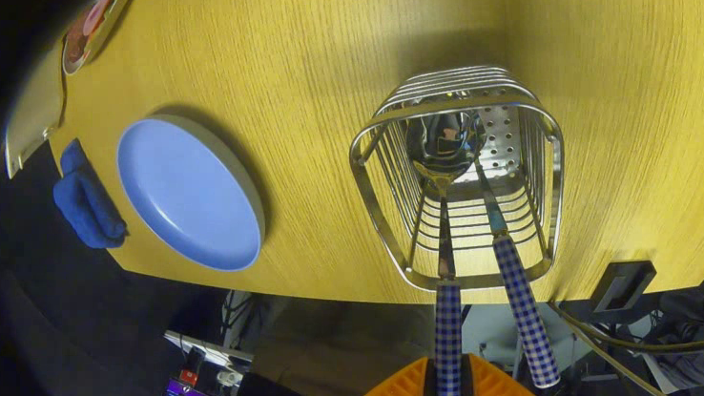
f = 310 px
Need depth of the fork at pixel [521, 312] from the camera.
The depth is 104 mm.
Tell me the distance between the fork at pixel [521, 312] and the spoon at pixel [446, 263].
About 47 mm apart.
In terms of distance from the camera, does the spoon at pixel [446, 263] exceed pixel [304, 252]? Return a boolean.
False
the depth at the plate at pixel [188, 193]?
Estimated at 335 mm.
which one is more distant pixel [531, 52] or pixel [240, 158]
pixel [240, 158]
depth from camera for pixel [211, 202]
About 334 mm from the camera.
